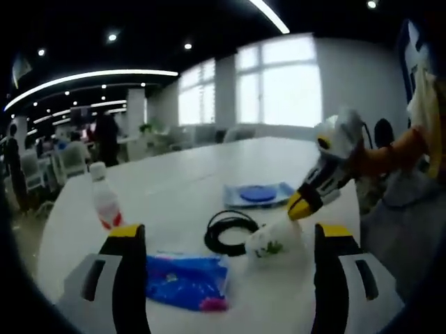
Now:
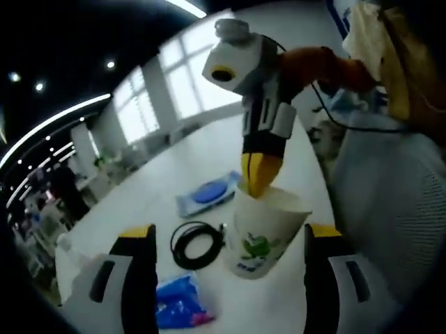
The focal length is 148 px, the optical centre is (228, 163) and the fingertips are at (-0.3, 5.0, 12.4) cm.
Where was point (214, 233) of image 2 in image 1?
[254, 230]
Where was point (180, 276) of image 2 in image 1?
[206, 256]
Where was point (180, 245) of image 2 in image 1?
[215, 228]
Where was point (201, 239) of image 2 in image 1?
[239, 231]
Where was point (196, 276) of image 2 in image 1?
[228, 260]
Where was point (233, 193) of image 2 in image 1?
[280, 203]
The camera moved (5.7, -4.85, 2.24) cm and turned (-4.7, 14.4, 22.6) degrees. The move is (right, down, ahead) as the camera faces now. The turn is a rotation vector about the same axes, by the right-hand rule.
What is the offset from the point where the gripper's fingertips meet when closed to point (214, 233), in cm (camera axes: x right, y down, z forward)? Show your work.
Match in image 1: (254, 230)
Lens distortion: too large to triangulate
Depth: about 27.6 cm
Right of the camera: about -2.8 cm
Down from the camera: about 14.3 cm
From the fingertips = (right, down, depth) - fingertips = (-2.8, 14.3, 27.6) - (-0.3, 5.0, 12.4) = (-2.5, 9.3, 15.2) cm
Is that point where the fingertips would close? no
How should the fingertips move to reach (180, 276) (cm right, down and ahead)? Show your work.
Match in image 1: (206, 256)
Lens distortion: too large to triangulate
Depth: about 19.9 cm
Right of the camera: about -8.8 cm
Down from the camera: about 20.6 cm
From the fingertips = (right, down, depth) - fingertips = (-8.8, 20.6, 19.9) - (-0.3, 5.0, 12.4) = (-8.5, 15.6, 7.5) cm
Is that point where the fingertips would close? no
